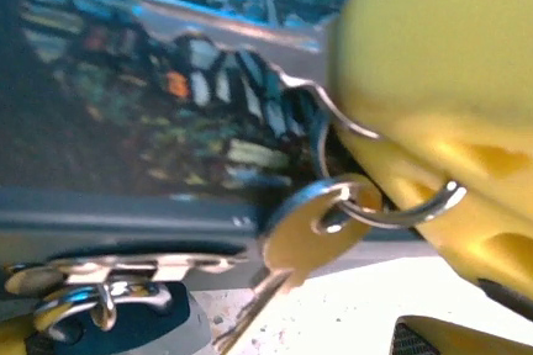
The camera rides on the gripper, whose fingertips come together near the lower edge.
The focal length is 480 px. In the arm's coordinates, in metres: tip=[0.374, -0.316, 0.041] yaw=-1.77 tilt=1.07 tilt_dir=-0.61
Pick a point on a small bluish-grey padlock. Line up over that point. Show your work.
Small bluish-grey padlock: pixel (128, 337)
Going straight down, the gripper lands at: (227, 339)
Gap right in the image ≈ -0.021 m
Gap up in the image ≈ -0.001 m
Image right, in the arm's axes = (cos(yaw), sin(yaw)) = (cos(-1.77), sin(-1.77)) = (-0.198, -0.980)
Image up, in the arm's axes = (-sin(yaw), cos(yaw)) = (0.980, -0.198)
Move = gap right × image right + gap up × image up = -0.021 × (-0.198, -0.980) + (-0.001) × (0.980, -0.198) = (0.003, 0.021) m
New position = tip + move = (0.374, -0.316) + (0.003, 0.021) = (0.377, -0.295) m
Distance to move = √(0.003² + 0.021²) = 0.021 m
Lined up before moving (within 0.02 m)? 0.021 ≥ 0.02, so no
